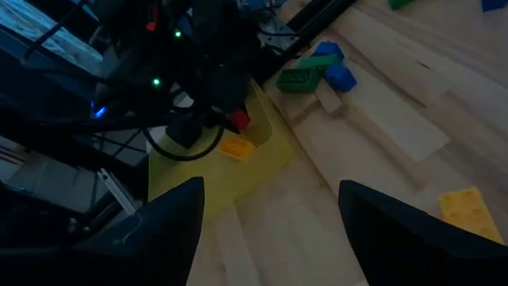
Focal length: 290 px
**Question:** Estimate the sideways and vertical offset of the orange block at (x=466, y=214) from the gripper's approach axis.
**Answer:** Move 17.7 cm right and 9.0 cm down.

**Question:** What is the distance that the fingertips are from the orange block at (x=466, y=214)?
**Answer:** 22.8 cm.

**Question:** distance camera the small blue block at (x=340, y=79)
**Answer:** It's roughly 40.4 cm from the lens.

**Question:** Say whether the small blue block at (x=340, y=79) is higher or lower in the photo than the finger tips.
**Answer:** The small blue block at (x=340, y=79) is higher in the photo.

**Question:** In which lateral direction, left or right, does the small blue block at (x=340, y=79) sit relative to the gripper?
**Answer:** Right.

